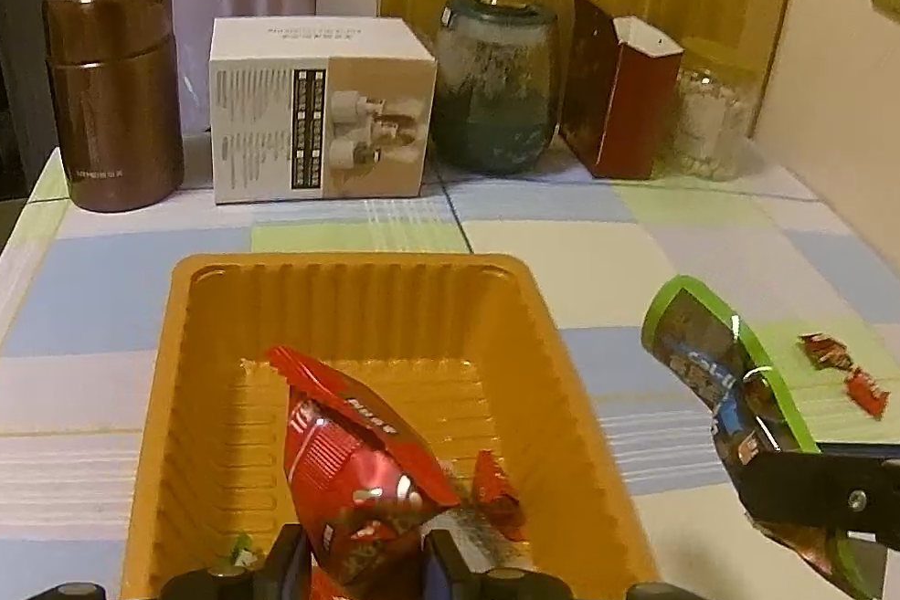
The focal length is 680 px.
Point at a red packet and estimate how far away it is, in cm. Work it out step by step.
Position in the image: (365, 481)
Edge pixels: (293, 501), (422, 440)
Apparent size = sqrt((422 - 293)^2 + (501 - 440)^2) = 143 px
True size ≈ 2.9 cm
Distance = focal length * true size / apparent size = 680 * 2.9 / 143 = 13.8 cm
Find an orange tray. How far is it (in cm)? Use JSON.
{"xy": [456, 337], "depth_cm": 42.9}
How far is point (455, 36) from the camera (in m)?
0.55
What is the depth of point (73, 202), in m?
0.56
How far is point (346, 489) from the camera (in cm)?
13.1
